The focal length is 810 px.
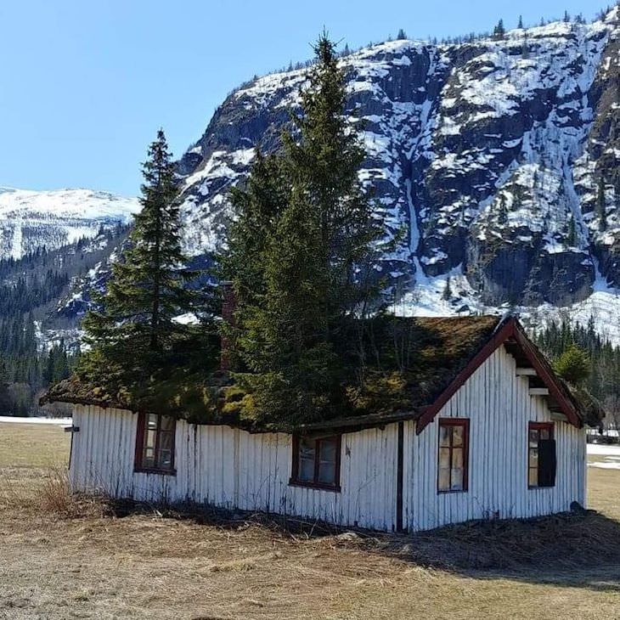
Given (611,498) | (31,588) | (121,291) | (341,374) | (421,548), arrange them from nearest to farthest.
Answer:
(31,588) < (421,548) < (341,374) < (121,291) < (611,498)

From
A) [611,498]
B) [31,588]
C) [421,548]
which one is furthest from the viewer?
[611,498]

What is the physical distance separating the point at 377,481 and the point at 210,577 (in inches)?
187

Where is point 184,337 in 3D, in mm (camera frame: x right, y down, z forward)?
(-3782, 833, 24500)

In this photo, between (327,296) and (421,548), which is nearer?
(421,548)

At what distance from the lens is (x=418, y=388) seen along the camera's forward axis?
677 inches

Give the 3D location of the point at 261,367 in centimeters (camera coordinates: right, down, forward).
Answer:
(-110, 130, 1836)

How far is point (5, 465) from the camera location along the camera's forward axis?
112ft

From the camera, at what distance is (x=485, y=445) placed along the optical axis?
18609mm

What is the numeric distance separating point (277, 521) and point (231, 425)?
2.47m

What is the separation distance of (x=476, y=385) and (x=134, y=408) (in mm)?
8722

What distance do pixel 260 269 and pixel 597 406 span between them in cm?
1039

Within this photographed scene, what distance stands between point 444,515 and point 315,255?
20.9 feet

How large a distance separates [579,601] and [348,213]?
10.9 m

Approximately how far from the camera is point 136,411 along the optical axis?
69.0 ft

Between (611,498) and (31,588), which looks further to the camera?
(611,498)

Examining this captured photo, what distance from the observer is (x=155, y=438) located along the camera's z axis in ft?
69.3

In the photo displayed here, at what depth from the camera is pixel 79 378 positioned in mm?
23562

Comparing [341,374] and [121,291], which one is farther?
[121,291]

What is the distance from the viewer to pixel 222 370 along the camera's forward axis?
21297mm

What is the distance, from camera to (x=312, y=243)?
1825 cm

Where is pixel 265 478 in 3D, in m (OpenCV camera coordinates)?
(-1.03, 3.88, 18.70)

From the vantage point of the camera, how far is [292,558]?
15.0 metres
